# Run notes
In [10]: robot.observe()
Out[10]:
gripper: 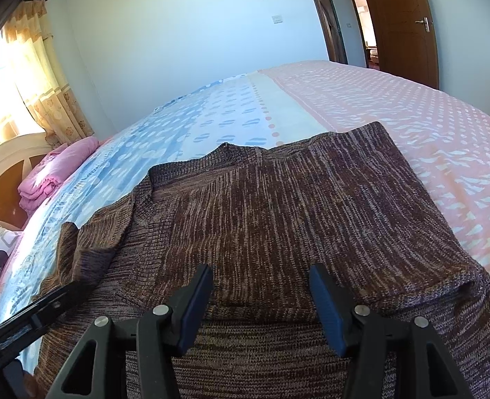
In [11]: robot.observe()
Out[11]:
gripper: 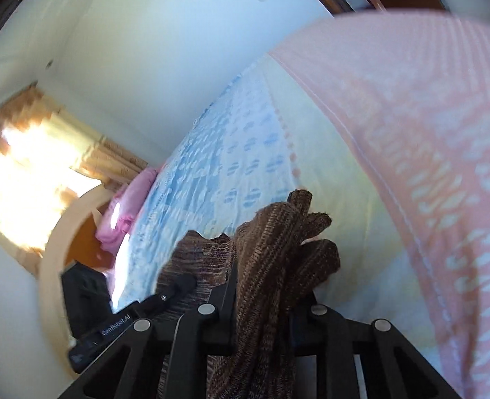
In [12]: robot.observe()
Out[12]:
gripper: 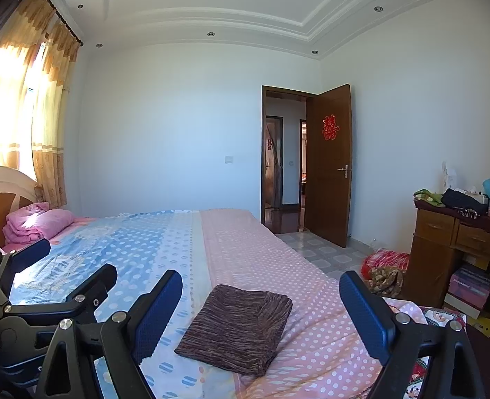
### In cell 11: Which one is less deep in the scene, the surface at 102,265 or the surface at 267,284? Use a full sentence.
Of the surface at 102,265 and the surface at 267,284, the one in front from the camera's view is the surface at 267,284.

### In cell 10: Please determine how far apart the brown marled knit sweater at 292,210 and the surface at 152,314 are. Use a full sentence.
The real-world distance between the brown marled knit sweater at 292,210 and the surface at 152,314 is approximately 11.4 cm.

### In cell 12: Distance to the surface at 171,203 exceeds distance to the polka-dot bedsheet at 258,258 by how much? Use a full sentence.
Measured from the camera, the surface at 171,203 sits behind the polka-dot bedsheet at 258,258 by 171.3 cm.

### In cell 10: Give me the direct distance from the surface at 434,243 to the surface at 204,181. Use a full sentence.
The vector from the surface at 434,243 to the surface at 204,181 has a length of 21.8 cm.

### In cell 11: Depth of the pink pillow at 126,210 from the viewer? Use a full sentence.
The camera sees the pink pillow at 126,210 at a depth of 117.5 cm.

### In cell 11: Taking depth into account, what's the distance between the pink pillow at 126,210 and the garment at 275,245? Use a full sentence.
In the real scene, the pink pillow at 126,210 and the garment at 275,245 are separated by 131.7 cm, point to point.

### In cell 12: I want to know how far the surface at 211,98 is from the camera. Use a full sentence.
The surface at 211,98 appears at a camera distance of 250.1 cm.

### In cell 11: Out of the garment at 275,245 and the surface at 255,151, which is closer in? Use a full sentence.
Between the surface at 255,151 and the garment at 275,245, the nearer to the camera turns out to be the garment at 275,245.

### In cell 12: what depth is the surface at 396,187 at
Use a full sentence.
The range from the camera to the surface at 396,187 is 167.6 cm.

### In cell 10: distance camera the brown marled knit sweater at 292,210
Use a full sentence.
The image puts the brown marled knit sweater at 292,210 at a depth of 15.0 cm.

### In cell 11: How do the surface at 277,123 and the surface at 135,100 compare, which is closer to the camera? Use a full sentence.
Checking the surface at 277,123 against the surface at 135,100, the one with less depth is the surface at 277,123.

